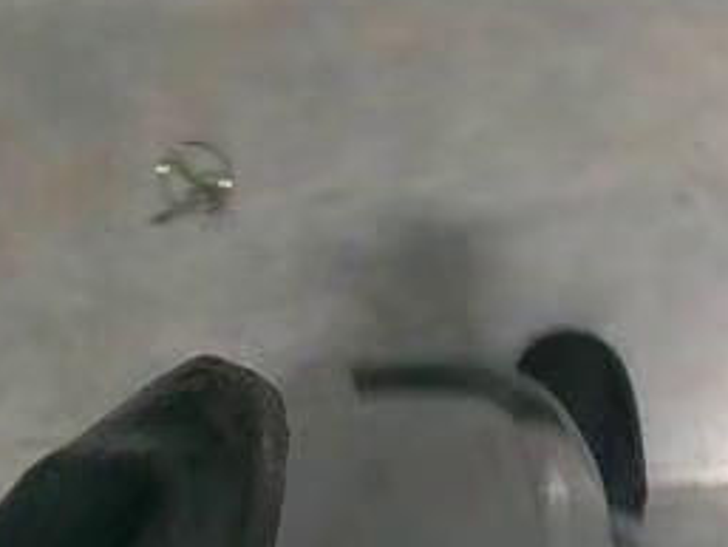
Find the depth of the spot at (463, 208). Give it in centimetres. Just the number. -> 64.7
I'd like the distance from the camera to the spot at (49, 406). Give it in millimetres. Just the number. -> 692
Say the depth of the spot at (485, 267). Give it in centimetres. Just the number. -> 64.1
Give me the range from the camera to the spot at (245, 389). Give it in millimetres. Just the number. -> 99
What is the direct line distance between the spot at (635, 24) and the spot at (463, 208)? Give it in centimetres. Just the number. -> 14.0
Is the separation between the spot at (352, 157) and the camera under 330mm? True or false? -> false
